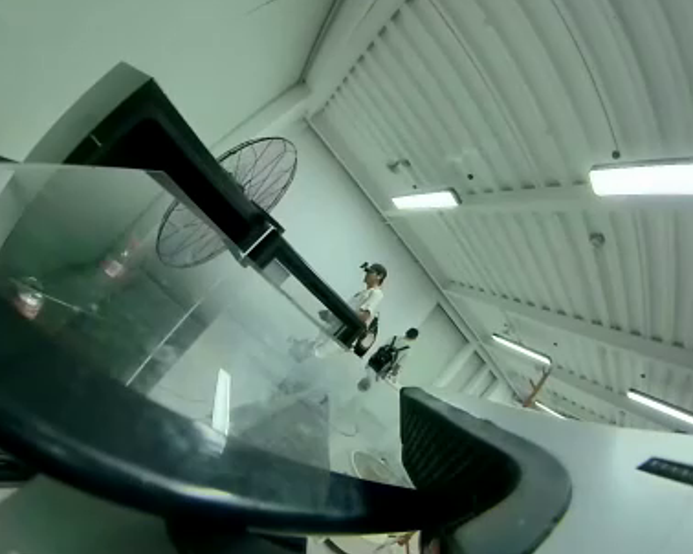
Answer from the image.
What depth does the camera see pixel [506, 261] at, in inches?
119.0 in
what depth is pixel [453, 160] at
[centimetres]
245.9 cm
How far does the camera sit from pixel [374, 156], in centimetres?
345.5 cm
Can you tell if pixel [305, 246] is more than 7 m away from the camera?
Nope
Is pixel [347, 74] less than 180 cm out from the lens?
Nope
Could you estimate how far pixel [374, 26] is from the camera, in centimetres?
167.7 cm
